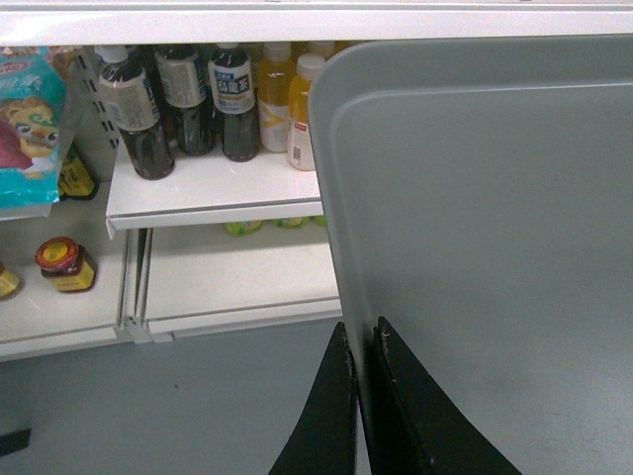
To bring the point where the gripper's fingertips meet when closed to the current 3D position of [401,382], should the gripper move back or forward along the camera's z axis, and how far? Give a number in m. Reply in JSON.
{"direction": "back", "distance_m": 0.025}

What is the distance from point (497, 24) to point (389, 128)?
1.320 feet

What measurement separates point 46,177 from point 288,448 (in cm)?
60.7

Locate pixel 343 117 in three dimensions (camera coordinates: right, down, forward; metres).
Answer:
(0.007, -0.044, 0.138)

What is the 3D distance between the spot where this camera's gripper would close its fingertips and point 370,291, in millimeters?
12

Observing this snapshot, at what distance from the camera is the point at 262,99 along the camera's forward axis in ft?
2.039

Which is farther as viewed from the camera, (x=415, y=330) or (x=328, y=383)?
(x=415, y=330)

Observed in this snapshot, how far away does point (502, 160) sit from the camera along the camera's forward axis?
13.5 cm

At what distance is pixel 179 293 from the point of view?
82.6 cm

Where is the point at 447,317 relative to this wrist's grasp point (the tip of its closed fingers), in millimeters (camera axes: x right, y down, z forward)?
(25, -3, 6)

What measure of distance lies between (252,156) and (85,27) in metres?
0.336

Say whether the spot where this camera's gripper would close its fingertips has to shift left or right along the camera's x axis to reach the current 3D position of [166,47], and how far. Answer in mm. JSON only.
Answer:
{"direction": "left", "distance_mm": 226}

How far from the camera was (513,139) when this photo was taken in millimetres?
140

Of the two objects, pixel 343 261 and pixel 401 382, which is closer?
pixel 401 382

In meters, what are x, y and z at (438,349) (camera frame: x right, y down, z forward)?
(0.030, 0.027, 0.102)

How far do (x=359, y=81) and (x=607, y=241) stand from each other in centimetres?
9.7

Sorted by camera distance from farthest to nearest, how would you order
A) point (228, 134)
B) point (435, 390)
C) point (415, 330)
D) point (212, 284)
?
point (212, 284), point (228, 134), point (415, 330), point (435, 390)

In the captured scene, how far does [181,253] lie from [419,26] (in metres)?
0.666

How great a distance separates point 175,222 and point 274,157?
0.658 ft

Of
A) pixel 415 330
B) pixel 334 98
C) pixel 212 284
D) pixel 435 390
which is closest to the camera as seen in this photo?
pixel 435 390

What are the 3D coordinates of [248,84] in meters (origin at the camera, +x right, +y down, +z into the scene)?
(-0.109, -0.236, 0.583)

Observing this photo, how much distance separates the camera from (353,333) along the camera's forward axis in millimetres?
89

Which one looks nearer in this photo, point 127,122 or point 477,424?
point 477,424

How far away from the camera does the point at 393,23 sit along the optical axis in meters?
0.420

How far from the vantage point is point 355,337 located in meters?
0.089

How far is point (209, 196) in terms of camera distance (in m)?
0.642

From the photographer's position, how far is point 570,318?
0.110m
